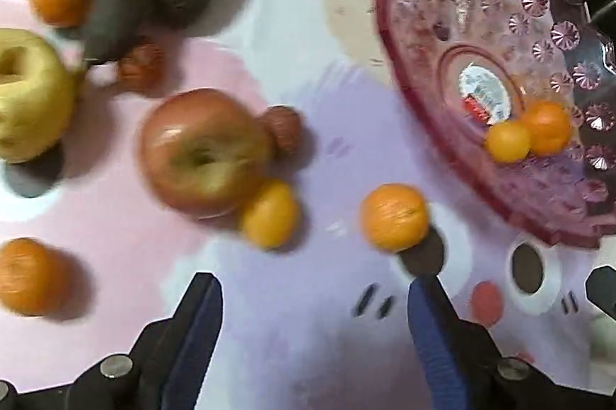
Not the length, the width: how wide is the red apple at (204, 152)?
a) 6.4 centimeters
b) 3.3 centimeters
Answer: a)
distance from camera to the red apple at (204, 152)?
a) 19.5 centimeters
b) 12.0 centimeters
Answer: a)
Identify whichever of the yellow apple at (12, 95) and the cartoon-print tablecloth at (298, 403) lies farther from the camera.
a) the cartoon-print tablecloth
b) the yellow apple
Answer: a)
